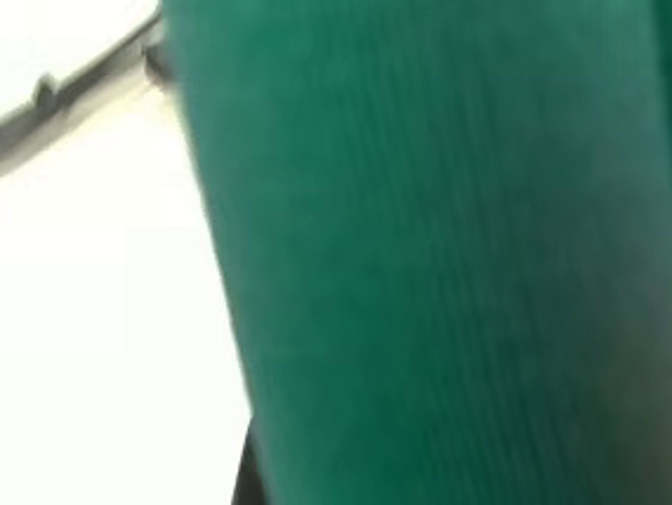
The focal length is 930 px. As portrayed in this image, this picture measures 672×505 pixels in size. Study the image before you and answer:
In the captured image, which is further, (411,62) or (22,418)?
(22,418)

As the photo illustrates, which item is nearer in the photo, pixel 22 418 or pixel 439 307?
pixel 439 307

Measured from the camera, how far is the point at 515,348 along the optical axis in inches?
1.96

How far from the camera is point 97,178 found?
15.32 inches

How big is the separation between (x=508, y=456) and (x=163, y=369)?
264mm

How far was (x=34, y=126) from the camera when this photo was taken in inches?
17.14

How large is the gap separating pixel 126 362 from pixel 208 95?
0.888 feet

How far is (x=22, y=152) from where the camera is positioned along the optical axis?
0.421 metres

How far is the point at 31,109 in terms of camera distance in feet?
1.445

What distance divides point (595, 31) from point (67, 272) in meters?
0.326

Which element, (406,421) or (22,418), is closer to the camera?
(406,421)

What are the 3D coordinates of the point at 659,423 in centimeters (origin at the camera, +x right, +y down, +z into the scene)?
(1.8, 1.0, 5.2)

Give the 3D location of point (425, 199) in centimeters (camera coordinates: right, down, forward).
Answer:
(0.5, -0.3, 4.8)

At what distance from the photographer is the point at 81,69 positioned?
1.435 feet

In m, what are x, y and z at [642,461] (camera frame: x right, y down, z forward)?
(0.017, 0.012, 0.052)

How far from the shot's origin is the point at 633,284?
5.2 centimetres

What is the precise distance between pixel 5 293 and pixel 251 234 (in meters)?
0.325

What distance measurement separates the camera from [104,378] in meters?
0.311

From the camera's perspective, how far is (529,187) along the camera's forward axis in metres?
0.050
